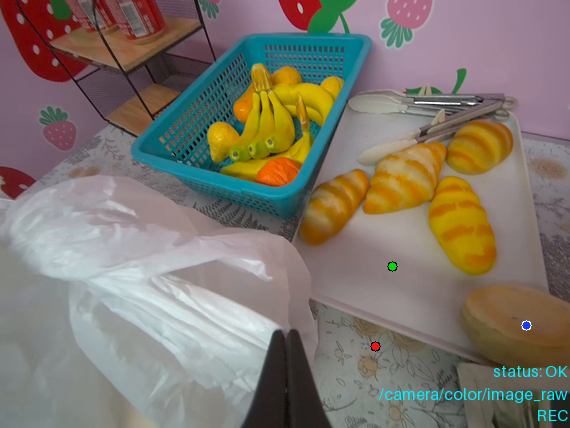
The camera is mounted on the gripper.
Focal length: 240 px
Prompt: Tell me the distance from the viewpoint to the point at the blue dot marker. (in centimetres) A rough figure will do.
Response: 19 cm from the camera.

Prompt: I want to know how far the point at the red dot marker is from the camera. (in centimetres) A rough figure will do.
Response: The camera is 25 cm from the point at the red dot marker.

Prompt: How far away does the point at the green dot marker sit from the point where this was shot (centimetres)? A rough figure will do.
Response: Somewhere near 29 cm.

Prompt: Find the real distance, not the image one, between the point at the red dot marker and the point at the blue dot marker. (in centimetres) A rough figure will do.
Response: I'd say 12 cm.

